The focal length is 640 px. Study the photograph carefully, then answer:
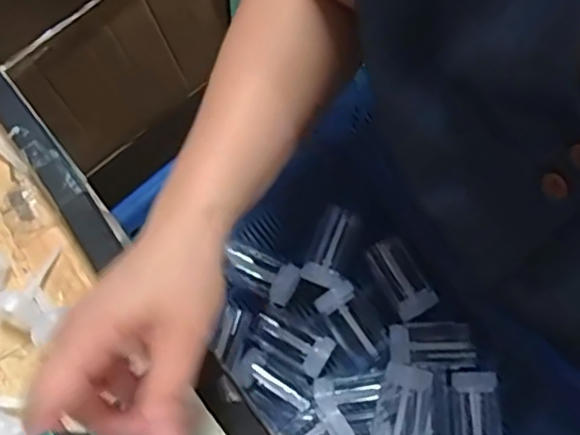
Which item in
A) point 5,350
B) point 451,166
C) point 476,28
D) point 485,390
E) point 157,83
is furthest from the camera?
point 157,83

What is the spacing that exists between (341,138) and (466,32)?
280 millimetres

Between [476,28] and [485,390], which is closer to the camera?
[476,28]

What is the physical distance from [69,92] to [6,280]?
10.09 inches

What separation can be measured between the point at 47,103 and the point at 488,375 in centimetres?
48.0

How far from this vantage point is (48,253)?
17.72 inches

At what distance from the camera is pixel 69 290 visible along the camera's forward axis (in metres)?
0.45

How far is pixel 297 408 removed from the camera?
0.50 metres

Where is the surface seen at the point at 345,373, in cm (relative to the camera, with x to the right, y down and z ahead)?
(4.5, 12.7, 52.0)

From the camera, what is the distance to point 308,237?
1.720ft

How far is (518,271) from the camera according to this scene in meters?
0.29

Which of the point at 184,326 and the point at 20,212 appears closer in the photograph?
the point at 184,326

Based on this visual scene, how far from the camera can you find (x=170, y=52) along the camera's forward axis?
68.5 centimetres

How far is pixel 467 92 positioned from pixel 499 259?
82 mm

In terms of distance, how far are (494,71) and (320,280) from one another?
0.30 metres

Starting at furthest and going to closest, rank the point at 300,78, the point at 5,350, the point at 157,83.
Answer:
1. the point at 157,83
2. the point at 5,350
3. the point at 300,78

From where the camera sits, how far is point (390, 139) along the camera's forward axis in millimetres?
305

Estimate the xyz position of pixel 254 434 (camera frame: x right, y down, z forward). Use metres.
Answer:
(-0.021, 0.128, 0.379)

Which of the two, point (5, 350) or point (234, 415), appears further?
point (5, 350)

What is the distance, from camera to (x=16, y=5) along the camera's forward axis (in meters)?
0.89

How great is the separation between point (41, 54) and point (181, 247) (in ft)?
1.20

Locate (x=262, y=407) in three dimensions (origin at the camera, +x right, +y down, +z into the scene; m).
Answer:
(-0.022, 0.148, 0.500)

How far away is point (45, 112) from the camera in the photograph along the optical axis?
2.093ft
